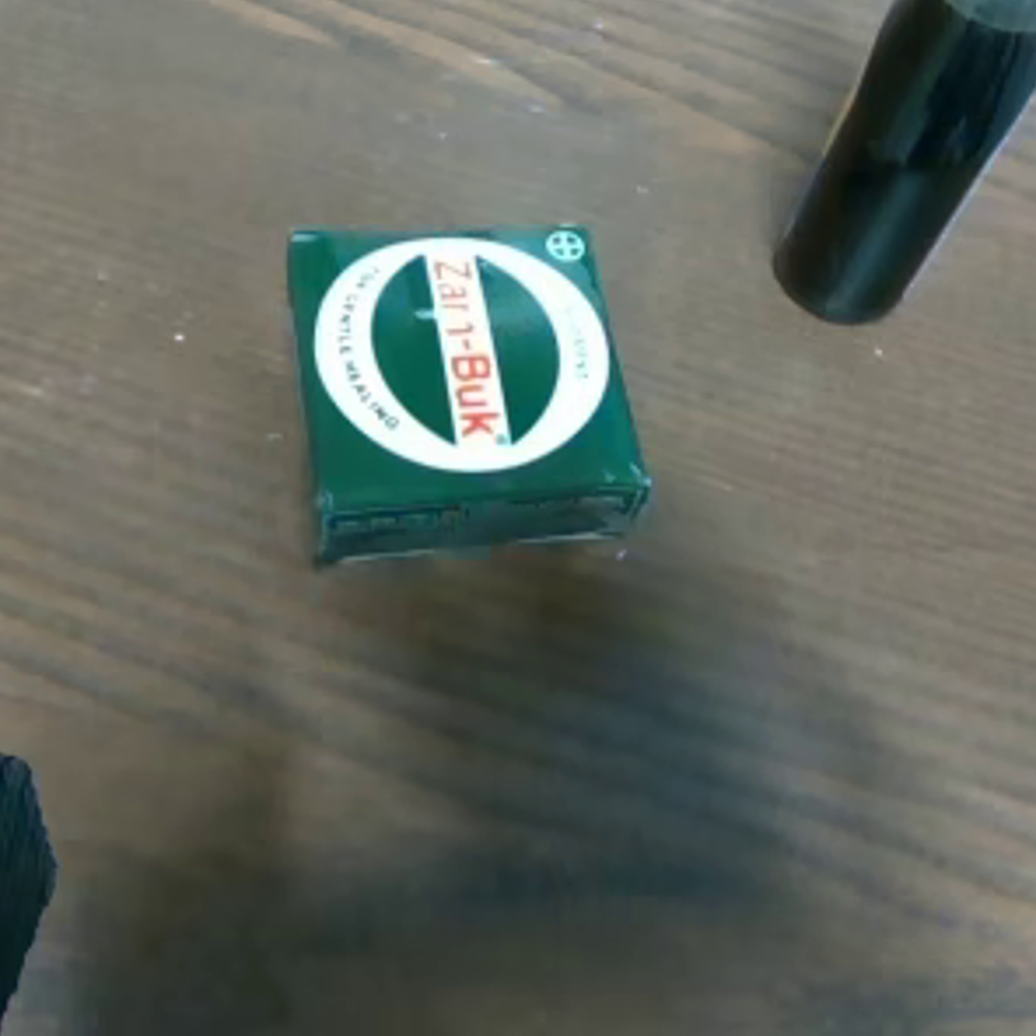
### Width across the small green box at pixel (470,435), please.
Approx. 5.9 centimeters

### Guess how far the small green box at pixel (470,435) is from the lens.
Approx. 20.6 centimeters

